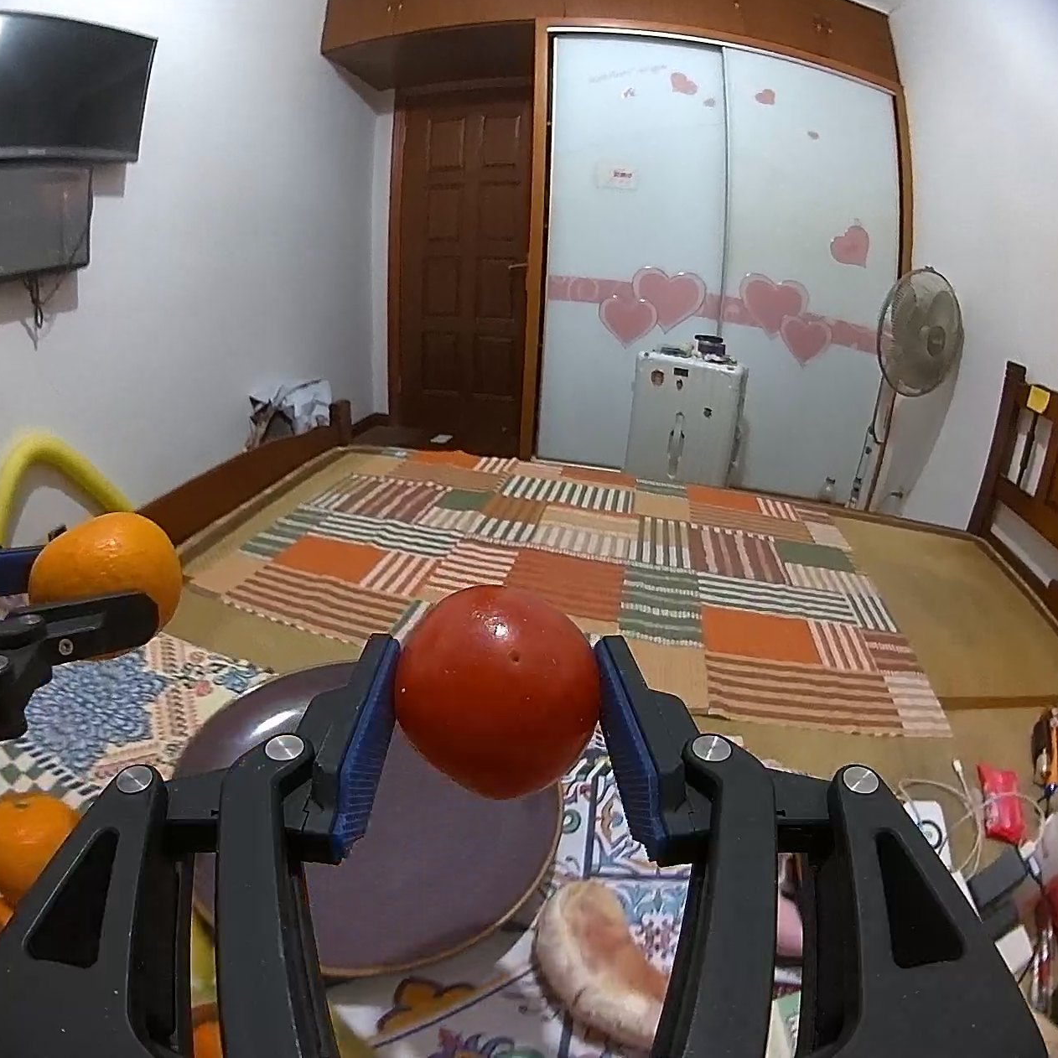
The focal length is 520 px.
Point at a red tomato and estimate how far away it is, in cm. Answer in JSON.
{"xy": [495, 673], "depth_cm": 9.8}
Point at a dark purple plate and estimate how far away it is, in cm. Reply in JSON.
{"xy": [444, 863], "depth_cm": 19.7}
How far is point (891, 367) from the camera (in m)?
1.181
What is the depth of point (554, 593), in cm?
77.0
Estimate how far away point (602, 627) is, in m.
0.695
